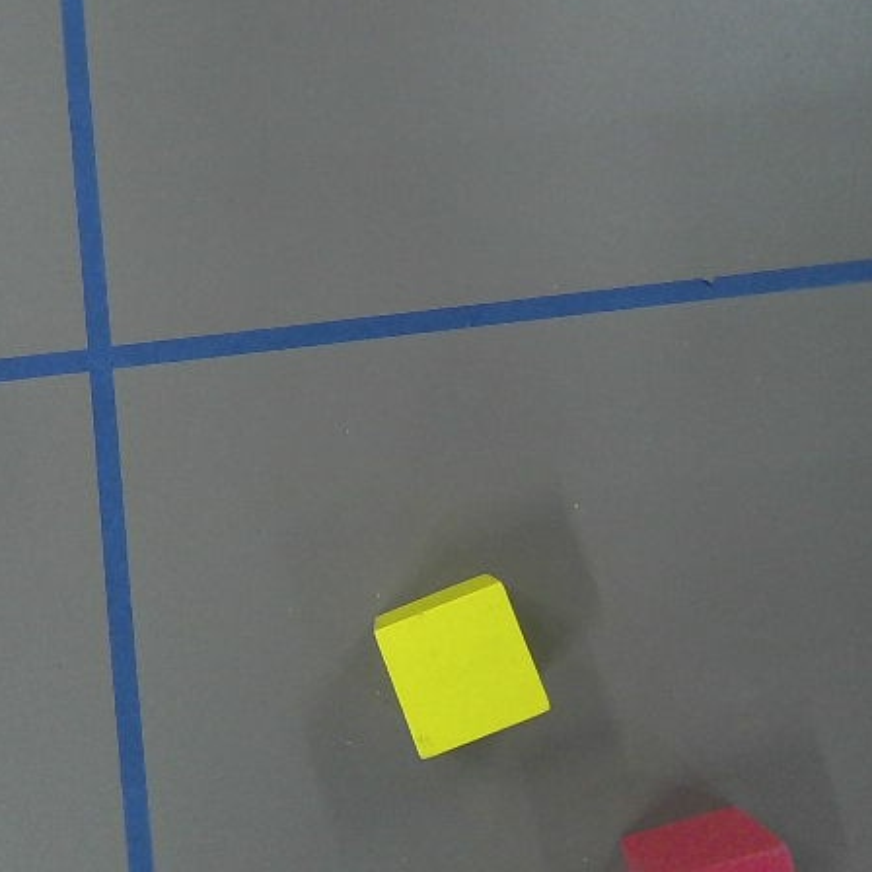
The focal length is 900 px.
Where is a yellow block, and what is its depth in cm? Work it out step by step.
Location: (454, 647)
Opposite edges: (395, 689), (522, 640)
Span in the image = sqrt((522 - 395)^2 + (689 - 640)^2) = 136 px
Actual span: about 4.9 cm
Depth = focal length * actual span / span in the image = 900 * 4.9 / 136 = 32.4 cm
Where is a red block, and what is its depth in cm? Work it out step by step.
Location: (721, 841)
Opposite edges: (623, 839), (779, 839)
Span in the image = 779 - 623 = 156 px
Actual span: about 6.1 cm
Depth = focal length * actual span / span in the image = 900 * 6.1 / 156 = 35.2 cm
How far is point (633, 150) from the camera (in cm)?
40.2
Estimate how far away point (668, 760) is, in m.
0.37
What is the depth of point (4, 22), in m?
0.41
